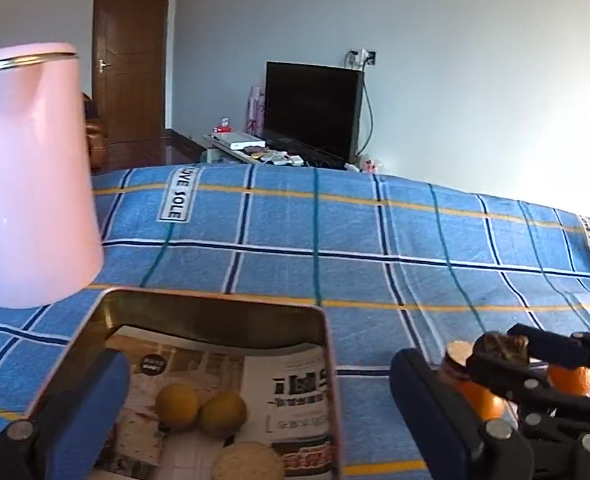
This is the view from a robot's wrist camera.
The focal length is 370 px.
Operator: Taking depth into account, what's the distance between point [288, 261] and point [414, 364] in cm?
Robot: ~26.9 cm
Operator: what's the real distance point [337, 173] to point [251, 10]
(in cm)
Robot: ~252.1 cm
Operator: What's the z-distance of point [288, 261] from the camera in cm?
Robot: ~36.8 cm
